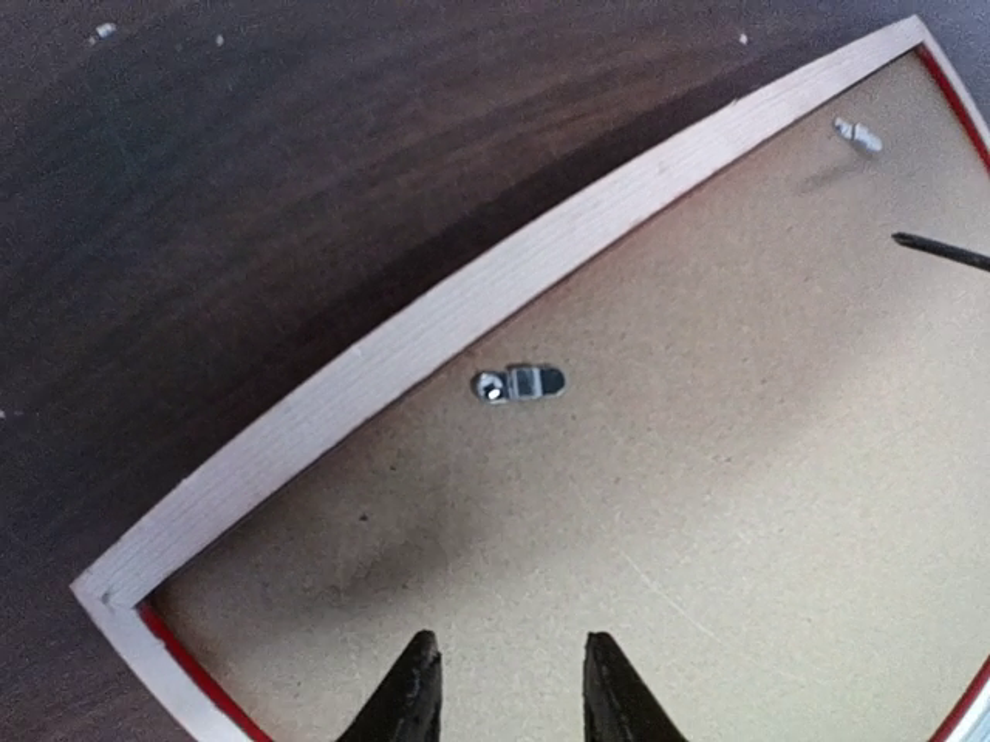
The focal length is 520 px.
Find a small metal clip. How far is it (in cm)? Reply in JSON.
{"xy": [520, 382], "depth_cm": 13.4}
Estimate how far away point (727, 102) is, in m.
0.164
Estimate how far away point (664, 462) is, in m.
0.142
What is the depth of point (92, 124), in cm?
12.2
